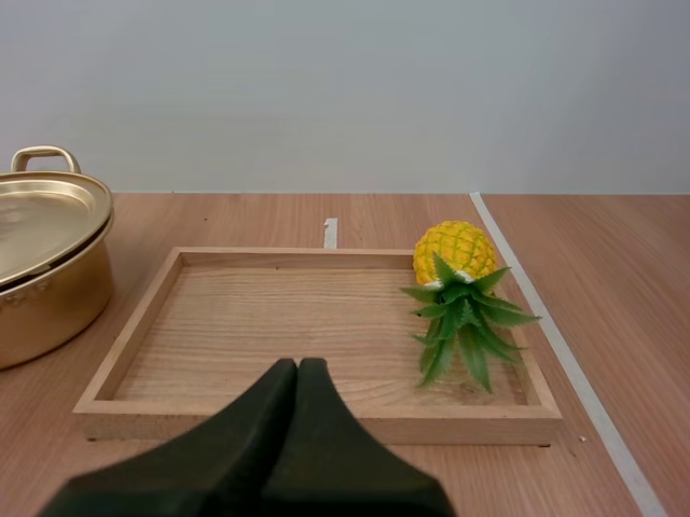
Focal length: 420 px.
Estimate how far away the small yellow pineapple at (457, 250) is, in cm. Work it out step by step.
True size ~ 5.4 cm
Edge pixels: (414, 254), (493, 248)
Size in the image = sqrt((493 - 414)**2 + (254 - 248)**2) = 79 px
Distance = focal length * true size / size in the image = 420 * 5.4 / 79 = 28.7 cm
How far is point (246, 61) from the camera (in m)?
0.402
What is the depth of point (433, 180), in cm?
47.8
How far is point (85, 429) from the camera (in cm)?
22.8
